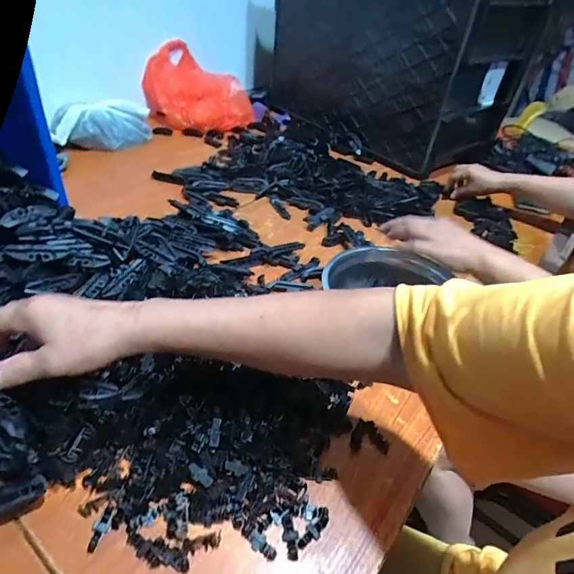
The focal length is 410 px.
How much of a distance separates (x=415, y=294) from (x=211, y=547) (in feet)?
0.869

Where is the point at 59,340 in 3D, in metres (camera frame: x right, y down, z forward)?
(-0.176, 0.042, 0.315)

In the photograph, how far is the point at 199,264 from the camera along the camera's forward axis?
591 millimetres

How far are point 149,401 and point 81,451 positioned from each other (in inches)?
2.79

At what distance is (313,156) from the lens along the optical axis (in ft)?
3.139

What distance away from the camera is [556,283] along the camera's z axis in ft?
0.822

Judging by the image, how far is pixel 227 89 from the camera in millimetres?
1239

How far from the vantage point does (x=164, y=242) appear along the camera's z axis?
60.9 centimetres

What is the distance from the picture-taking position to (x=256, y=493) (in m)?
0.365

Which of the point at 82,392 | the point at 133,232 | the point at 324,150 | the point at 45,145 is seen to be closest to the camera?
the point at 82,392

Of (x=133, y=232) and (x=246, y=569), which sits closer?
(x=246, y=569)

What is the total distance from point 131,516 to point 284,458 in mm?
139

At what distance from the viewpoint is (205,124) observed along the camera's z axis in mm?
1099

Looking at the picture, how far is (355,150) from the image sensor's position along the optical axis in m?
1.095

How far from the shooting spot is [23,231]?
50.6 centimetres

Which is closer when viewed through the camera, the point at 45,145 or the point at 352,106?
the point at 45,145

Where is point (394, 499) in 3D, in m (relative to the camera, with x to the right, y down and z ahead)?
(0.103, 0.202, 0.386)

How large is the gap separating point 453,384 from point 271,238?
47.6cm

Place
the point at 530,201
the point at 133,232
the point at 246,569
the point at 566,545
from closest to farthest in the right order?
1. the point at 566,545
2. the point at 246,569
3. the point at 133,232
4. the point at 530,201

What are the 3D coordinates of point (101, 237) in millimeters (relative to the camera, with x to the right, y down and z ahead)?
(-249, -67, 547)

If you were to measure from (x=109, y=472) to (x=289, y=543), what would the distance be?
0.172 meters

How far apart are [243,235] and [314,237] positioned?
0.130 metres

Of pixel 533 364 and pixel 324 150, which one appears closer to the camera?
pixel 533 364
